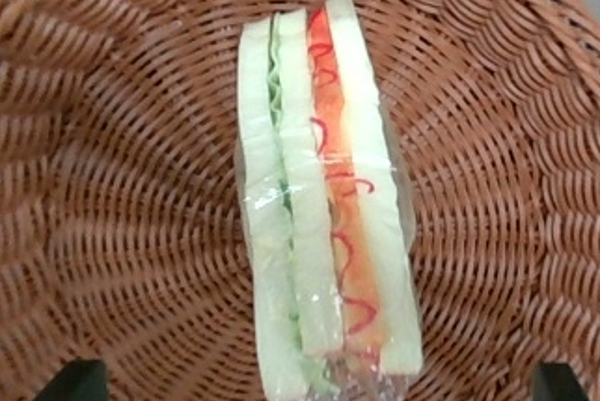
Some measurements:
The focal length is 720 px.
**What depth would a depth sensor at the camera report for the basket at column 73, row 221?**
31.7 centimetres

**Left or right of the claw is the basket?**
left

